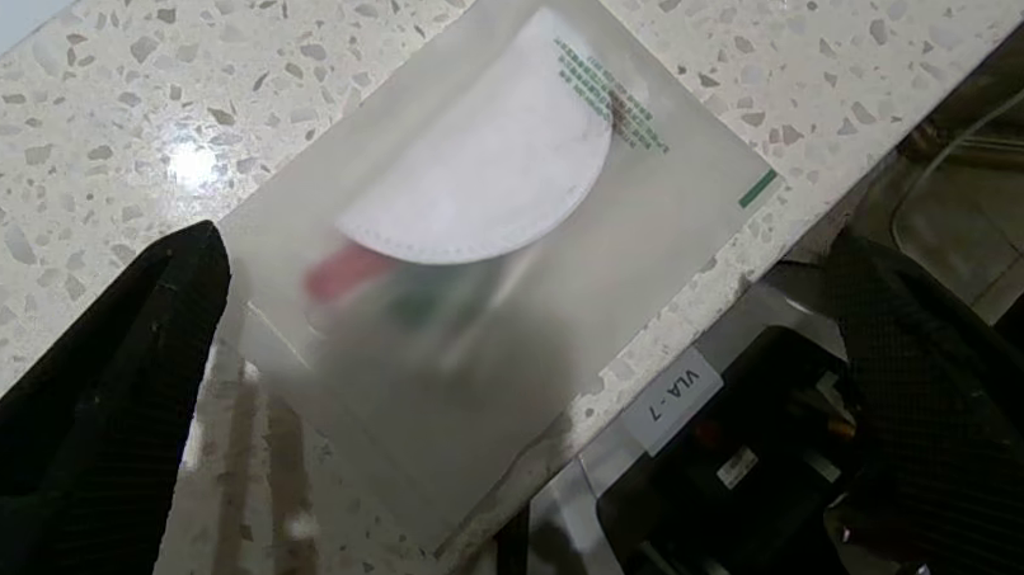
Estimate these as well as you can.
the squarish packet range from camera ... 159 mm.
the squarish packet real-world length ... 99 mm.
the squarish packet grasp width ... 69 mm.
